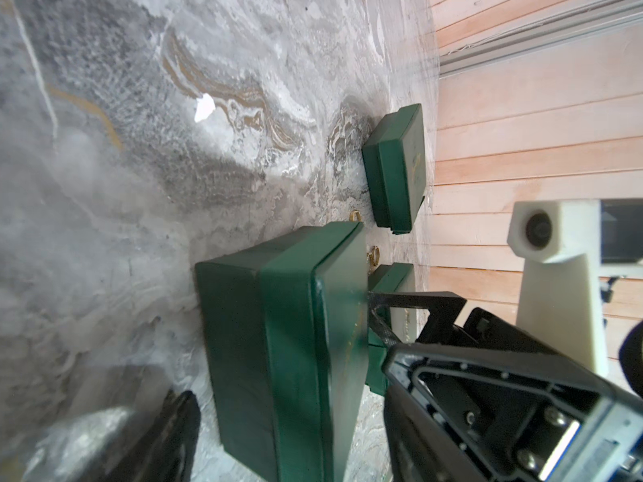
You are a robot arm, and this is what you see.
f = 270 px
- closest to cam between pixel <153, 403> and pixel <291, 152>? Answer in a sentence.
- Comparing pixel <153, 403> with pixel <291, 152>, the nearer to the camera is pixel <153, 403>.
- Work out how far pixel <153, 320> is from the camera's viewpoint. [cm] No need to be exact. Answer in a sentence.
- The range from the camera to pixel <153, 320> is 8 centimetres.
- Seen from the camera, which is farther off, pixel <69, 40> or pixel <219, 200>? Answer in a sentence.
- Of the pair pixel <69, 40> and pixel <219, 200>, the one farther out is pixel <219, 200>.
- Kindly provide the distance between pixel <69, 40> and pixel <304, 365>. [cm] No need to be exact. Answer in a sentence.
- The distance of pixel <69, 40> from pixel <304, 365> is about 10 centimetres.
